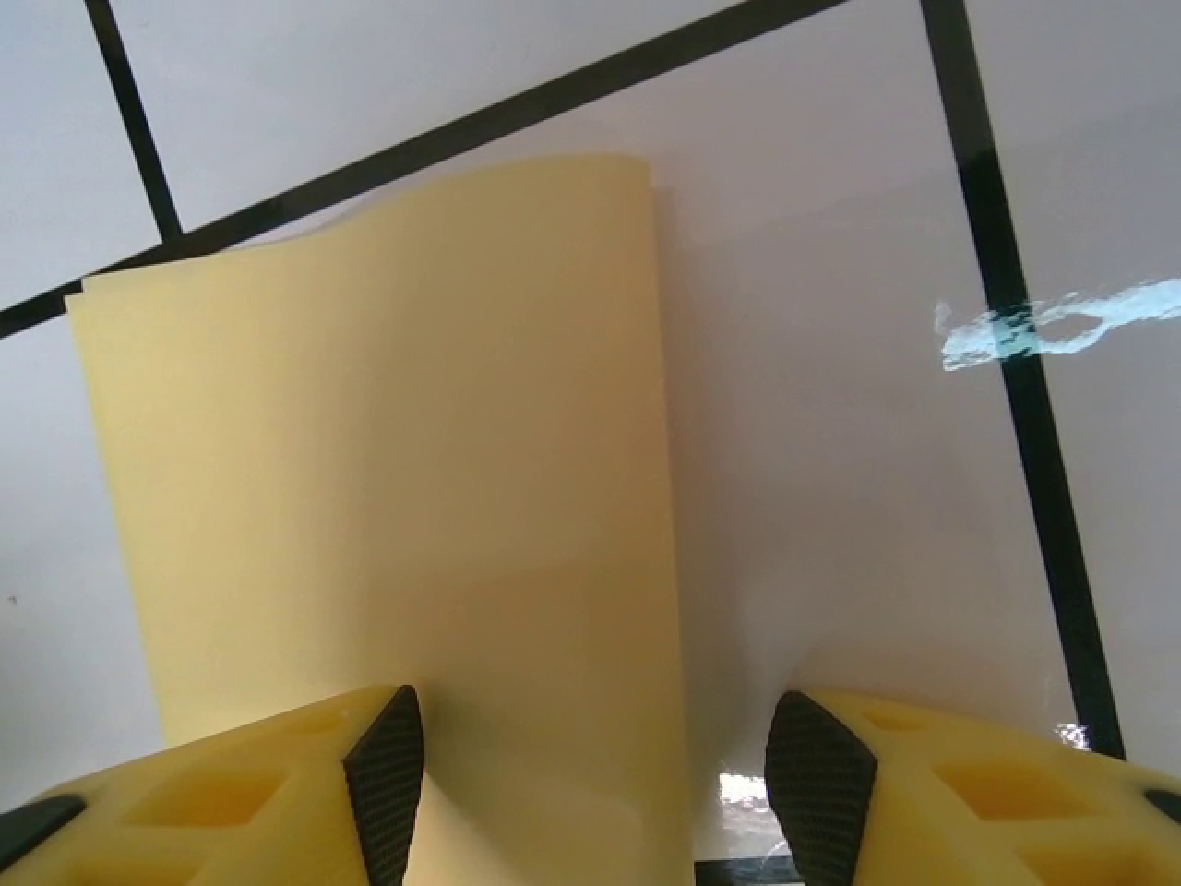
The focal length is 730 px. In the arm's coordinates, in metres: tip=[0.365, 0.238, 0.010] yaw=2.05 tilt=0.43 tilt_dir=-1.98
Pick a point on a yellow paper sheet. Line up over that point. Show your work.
Yellow paper sheet: pixel (382, 425)
Spot straight below the gripper: (612, 707)
Error right in the picture ≈ -0.031 m
Error up in the picture ≈ 0.038 m
Picture right, in the arm's axes = (cos(yaw), sin(yaw)) = (cos(2.05), sin(2.05)) = (-0.461, 0.887)
Picture up, in the arm's axes = (-sin(yaw), cos(yaw)) = (-0.887, -0.461)
Move = error right × picture right + error up × picture up = -0.031 × (-0.461, 0.887) + 0.038 × (-0.887, -0.461) = (-0.019, -0.045) m
Target = tip + move = (0.365, 0.238) + (-0.019, -0.045) = (0.346, 0.193) m
Distance to move = √((-0.019)² + (-0.045)²) = 0.049 m
Already lined up (within 0.02 m)? 0.049 ≥ 0.02, so no
